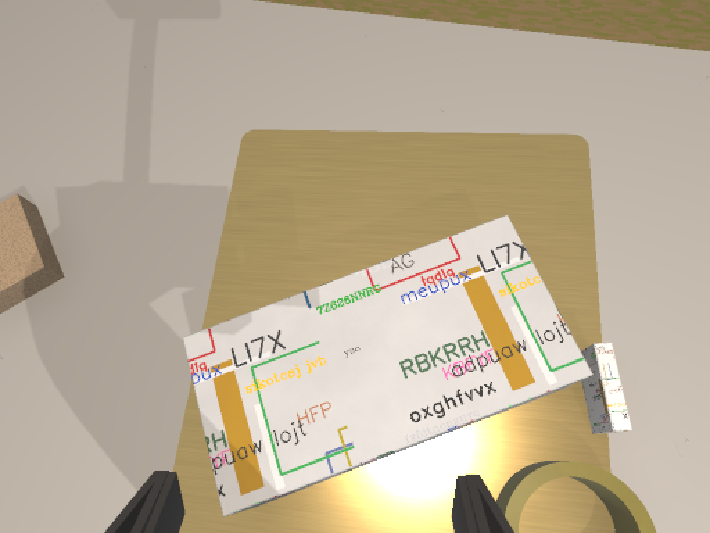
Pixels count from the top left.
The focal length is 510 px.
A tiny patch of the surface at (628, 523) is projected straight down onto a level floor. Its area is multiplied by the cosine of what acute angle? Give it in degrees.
89°
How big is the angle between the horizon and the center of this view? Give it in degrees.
68°
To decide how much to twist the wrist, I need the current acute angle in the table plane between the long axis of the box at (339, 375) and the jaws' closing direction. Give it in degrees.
20°
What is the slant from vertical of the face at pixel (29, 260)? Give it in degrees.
90°
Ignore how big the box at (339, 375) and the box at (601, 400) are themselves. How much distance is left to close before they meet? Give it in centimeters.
1.5 cm
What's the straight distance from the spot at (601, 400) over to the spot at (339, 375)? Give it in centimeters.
18.8 cm
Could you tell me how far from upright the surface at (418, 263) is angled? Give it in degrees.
90°
